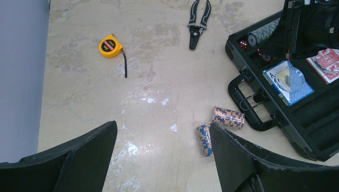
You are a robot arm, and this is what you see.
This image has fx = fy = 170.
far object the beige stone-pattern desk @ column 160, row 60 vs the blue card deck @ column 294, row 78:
beige stone-pattern desk
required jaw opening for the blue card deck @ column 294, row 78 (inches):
2.7
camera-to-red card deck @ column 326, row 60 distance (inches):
15.1
